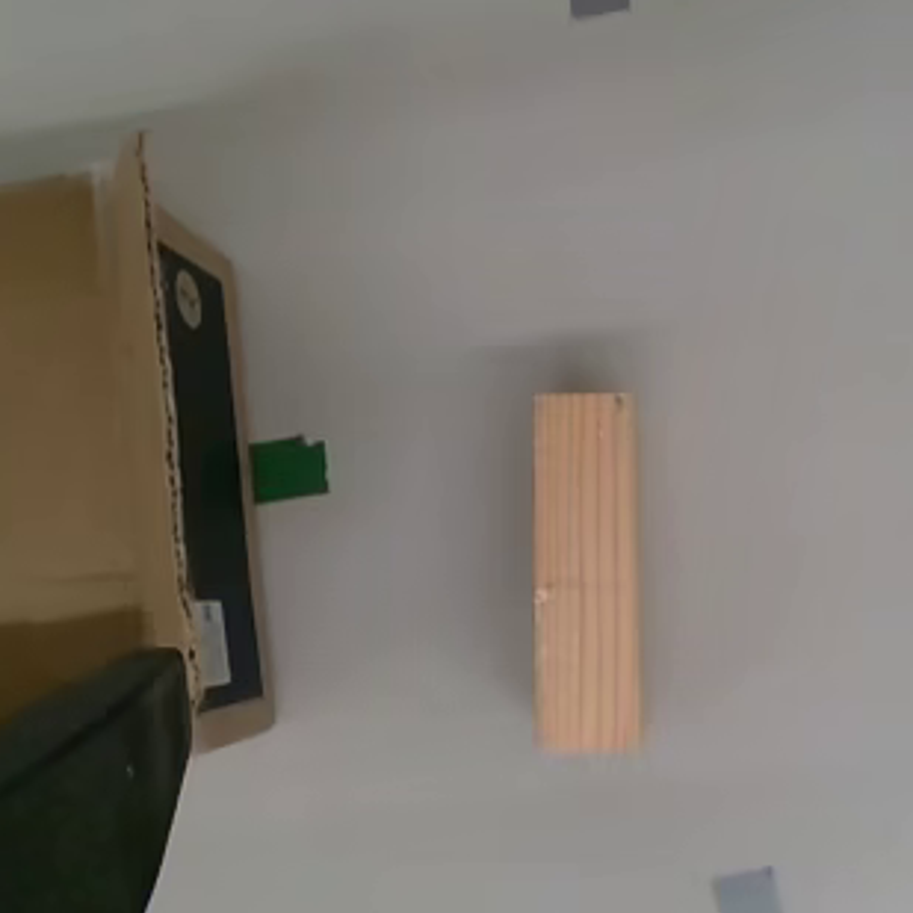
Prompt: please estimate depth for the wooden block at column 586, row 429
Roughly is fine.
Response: 41 cm.

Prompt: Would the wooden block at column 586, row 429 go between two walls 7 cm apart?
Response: Yes.

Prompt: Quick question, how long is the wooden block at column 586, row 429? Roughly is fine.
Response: 12 cm.

